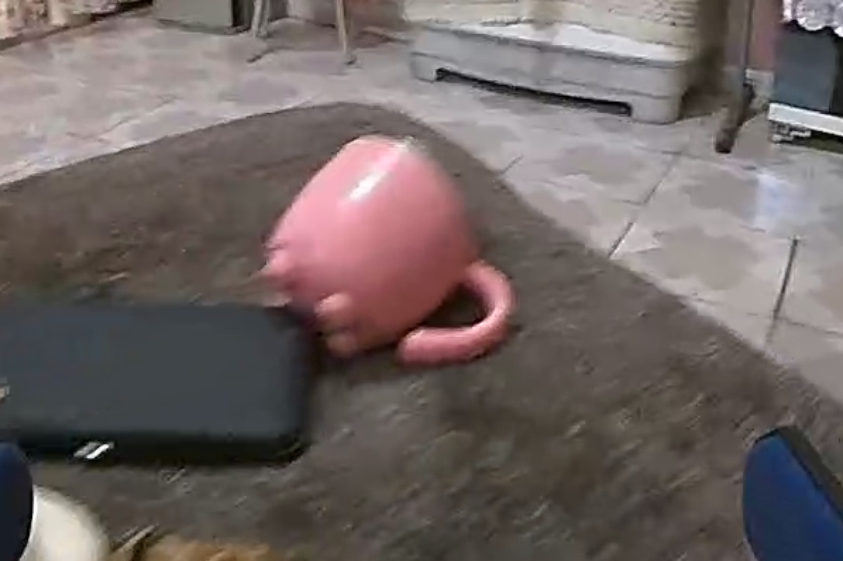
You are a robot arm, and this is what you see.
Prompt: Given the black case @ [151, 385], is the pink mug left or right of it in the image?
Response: right

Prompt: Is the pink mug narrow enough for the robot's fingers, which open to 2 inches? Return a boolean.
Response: false

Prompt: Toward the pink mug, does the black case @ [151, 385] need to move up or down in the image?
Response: up

